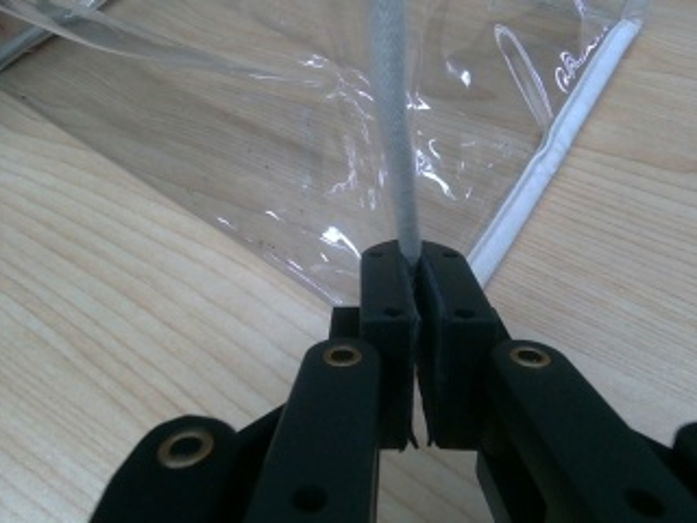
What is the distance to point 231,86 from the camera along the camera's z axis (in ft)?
0.699

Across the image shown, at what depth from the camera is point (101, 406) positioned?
138 mm

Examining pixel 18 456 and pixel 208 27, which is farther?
pixel 208 27

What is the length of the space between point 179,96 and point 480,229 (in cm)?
14.4

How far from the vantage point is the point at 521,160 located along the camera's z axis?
17.9 cm

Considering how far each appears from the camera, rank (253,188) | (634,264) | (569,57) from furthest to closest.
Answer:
(569,57)
(253,188)
(634,264)

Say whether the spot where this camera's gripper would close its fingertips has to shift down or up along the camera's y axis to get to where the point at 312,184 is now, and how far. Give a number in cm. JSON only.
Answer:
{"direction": "up", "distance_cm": 3.6}

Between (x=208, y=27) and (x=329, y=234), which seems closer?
(x=329, y=234)

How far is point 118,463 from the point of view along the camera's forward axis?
129 mm

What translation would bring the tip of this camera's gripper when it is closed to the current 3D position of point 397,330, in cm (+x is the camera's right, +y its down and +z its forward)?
(-0.4, 0.5, -3.5)

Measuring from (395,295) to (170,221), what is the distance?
0.382ft

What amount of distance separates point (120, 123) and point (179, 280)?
8.9 centimetres

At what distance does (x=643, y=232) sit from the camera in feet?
0.522

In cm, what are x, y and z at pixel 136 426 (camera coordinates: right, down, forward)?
(-6.0, 4.6, 13.4)

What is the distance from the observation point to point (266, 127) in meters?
0.197

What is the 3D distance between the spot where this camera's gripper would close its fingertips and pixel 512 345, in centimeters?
4.1

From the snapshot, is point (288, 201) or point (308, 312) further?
point (288, 201)

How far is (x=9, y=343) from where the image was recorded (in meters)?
0.150

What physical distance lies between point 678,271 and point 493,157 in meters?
0.074

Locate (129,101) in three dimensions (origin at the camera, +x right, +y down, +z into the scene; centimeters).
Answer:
(-9.7, -7.1, 21.1)

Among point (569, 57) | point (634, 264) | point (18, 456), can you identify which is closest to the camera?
point (18, 456)

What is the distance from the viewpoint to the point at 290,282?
15.7cm

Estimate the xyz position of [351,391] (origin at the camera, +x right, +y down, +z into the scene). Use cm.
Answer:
(0.0, 1.8, 6.4)

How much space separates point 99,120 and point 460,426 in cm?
19.9

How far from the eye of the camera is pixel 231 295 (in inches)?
6.11

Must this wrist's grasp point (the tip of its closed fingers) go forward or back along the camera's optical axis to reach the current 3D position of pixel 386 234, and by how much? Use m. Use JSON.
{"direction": "forward", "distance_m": 0.053}

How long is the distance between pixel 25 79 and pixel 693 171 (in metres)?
0.289
